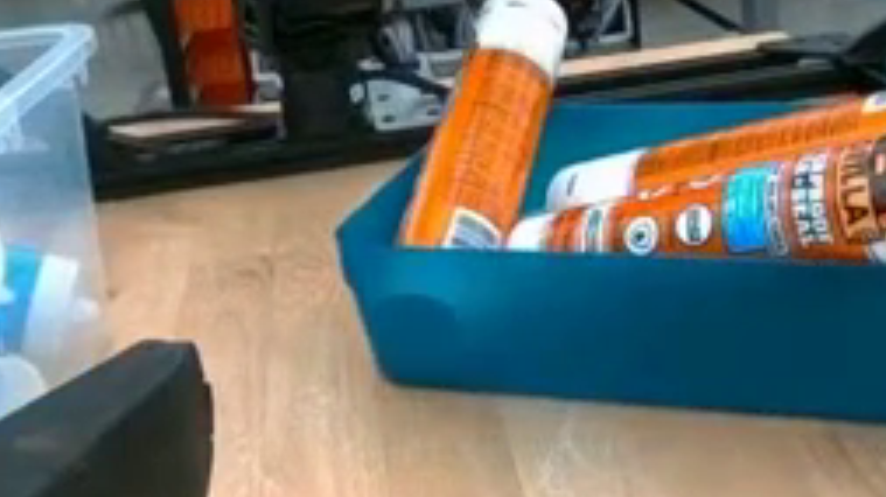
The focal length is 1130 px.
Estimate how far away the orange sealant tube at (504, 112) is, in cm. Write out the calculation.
True size ≈ 4.3 cm
Opposite edges: (455, 95), (541, 125)
Size in the image = √((541 - 455)² + (125 - 95)²) = 91 px
Depth = focal length × true size / size in the image = 1130 × 4.3 / 91 = 53.4 cm
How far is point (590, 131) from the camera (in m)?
0.58
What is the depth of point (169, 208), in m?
0.70
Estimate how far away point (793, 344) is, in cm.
40.3
